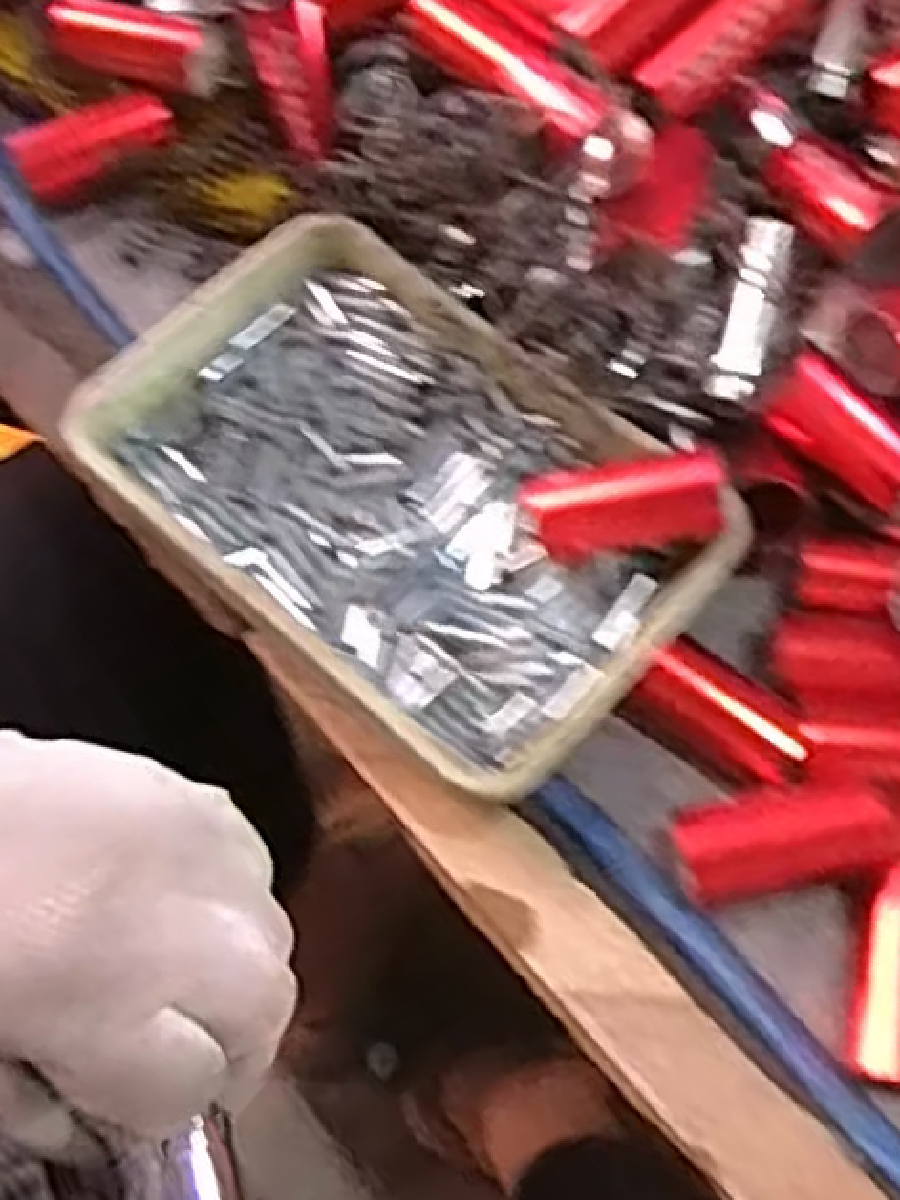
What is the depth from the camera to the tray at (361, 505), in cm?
43.9
